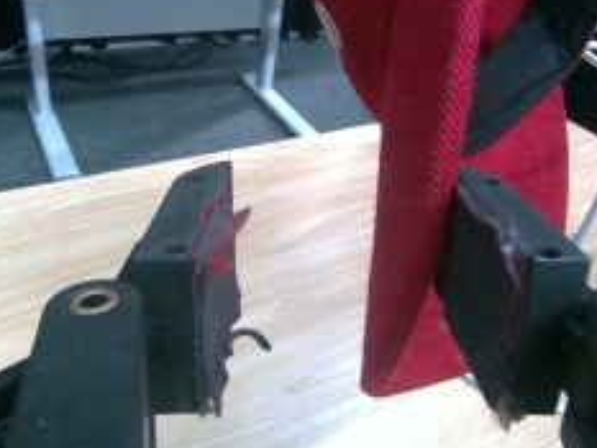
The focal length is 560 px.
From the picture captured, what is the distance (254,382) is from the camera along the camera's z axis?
1.068ft

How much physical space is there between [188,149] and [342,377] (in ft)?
4.546

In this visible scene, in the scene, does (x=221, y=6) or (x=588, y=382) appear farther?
(x=221, y=6)

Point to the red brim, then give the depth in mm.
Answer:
(434,78), 89 mm

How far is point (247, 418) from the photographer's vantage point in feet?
1.005

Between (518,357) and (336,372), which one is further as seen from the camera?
(336,372)

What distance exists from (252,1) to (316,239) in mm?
1504

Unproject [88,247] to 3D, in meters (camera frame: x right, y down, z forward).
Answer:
(-0.149, 0.016, 0.392)

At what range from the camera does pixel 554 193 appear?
17.8cm

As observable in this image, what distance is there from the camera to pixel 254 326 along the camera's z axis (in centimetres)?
35.9

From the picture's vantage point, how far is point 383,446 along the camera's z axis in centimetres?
30.7

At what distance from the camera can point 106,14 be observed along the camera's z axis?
5.114ft

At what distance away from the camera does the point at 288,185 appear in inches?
19.27

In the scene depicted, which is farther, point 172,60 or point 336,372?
point 172,60

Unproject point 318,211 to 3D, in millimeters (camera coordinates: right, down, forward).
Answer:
(17, -11, 467)

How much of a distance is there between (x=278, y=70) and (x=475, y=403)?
201.9 centimetres

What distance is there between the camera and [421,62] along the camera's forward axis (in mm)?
90

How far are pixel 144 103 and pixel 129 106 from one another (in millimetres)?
53
